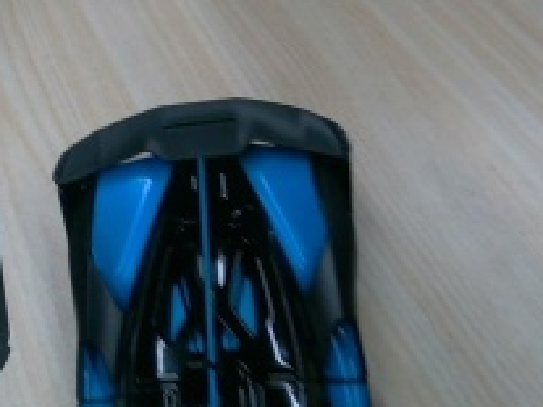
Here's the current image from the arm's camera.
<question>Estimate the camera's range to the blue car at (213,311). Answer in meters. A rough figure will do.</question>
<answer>approximately 0.12m</answer>
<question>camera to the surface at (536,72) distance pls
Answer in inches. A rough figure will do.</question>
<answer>approximately 7in</answer>
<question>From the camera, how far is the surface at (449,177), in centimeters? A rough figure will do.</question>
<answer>approximately 16cm</answer>
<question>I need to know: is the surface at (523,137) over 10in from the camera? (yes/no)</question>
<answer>no</answer>
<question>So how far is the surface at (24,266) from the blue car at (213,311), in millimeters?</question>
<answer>approximately 66mm</answer>
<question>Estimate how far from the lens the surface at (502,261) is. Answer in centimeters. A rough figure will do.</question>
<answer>approximately 16cm</answer>
